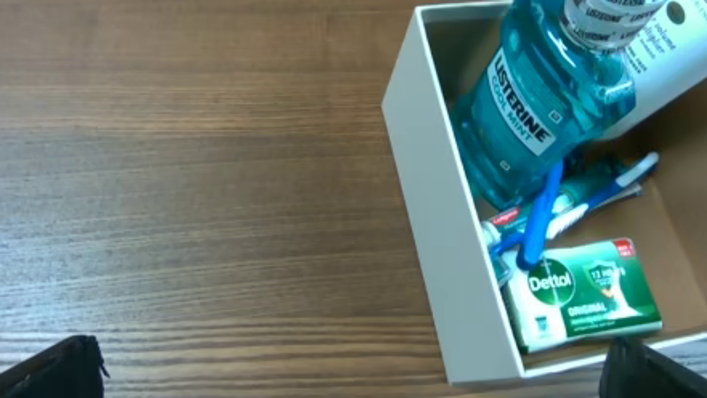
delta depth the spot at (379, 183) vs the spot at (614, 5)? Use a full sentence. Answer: The depth offset of the spot at (379, 183) relative to the spot at (614, 5) is 14.7 cm.
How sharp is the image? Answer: Slightly soft, but labels are readable.
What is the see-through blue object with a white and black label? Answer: It is a bottle of Listerine mouthwash.
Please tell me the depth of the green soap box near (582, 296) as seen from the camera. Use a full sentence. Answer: From where the picture was taken, the green soap box near (582, 296) is about 29.6 cm away.
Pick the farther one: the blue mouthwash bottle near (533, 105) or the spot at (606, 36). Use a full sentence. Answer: From the camera's viewpoint, the farther of the blue mouthwash bottle near (533, 105) and the spot at (606, 36) is the blue mouthwash bottle near (533, 105).
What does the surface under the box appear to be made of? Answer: It appears to be made of brown wood or a wood-look material.
